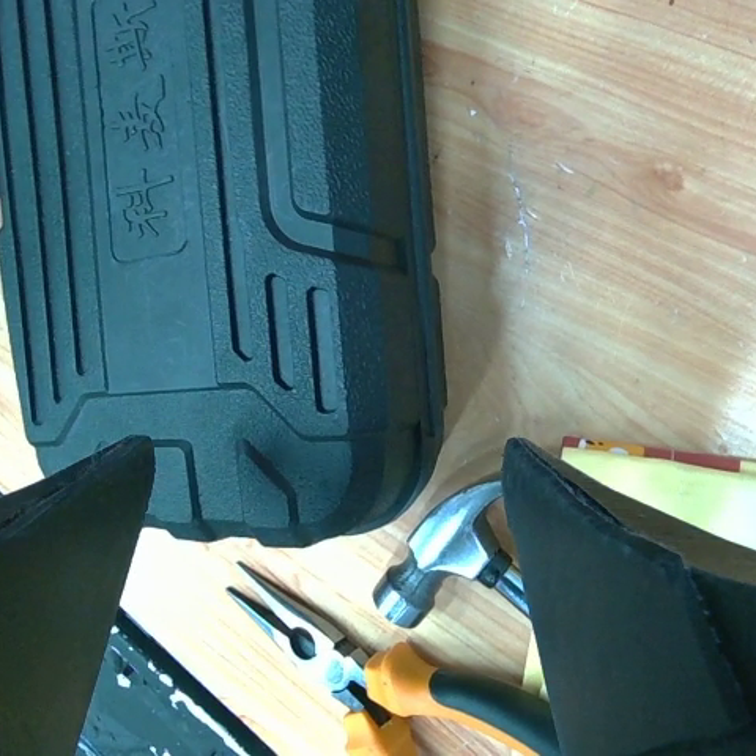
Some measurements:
How far does the small metal-headed hammer at (452, 542) sit from the gripper fingertips?
=> Approx. 2.8 inches.
What's the left-right separation from the fingertips to the orange-handled pliers at (392, 685)?
=> Right: 0.8 inches.
